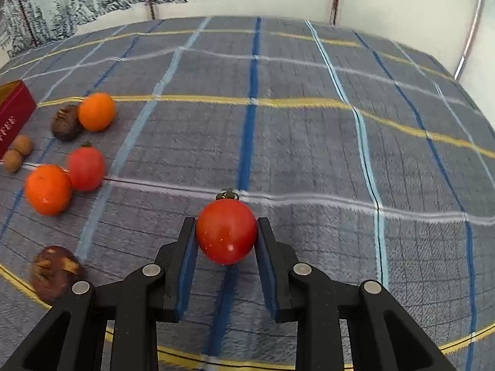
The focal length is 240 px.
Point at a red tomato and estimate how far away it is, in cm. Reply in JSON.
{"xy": [226, 236], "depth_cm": 9.9}
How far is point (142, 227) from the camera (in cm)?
14.9
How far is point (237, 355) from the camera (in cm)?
9.6
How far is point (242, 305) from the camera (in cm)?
11.6
